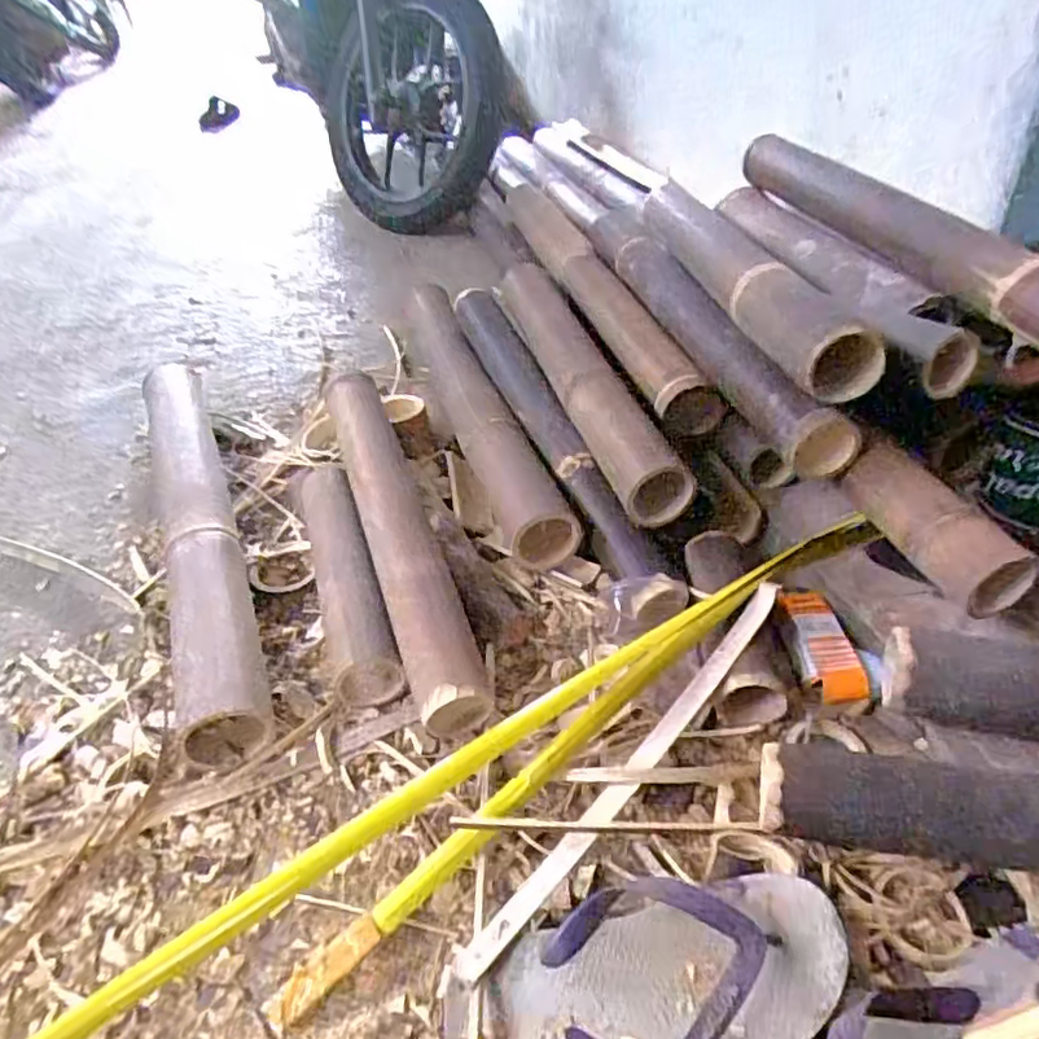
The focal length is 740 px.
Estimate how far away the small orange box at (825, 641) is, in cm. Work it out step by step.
Edges: (802, 592), (845, 705)
Real size ≈ 11.1 cm
Size in pixels = sqrt((845 - 802)^2 + (705 - 592)^2) = 121 px
Depth = focal length * real size / size in pixels = 740 * 11.1 / 121 = 67.9 cm
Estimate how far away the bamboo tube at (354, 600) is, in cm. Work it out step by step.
Edges: (314, 466), (375, 707)
Real size ≈ 25.7 cm
Size in pixels = sqrt((375 - 314)^2 + (707 - 466)^2) = 249 px
Depth = focal length * real size / size in pixels = 740 * 25.7 / 249 = 76.4 cm
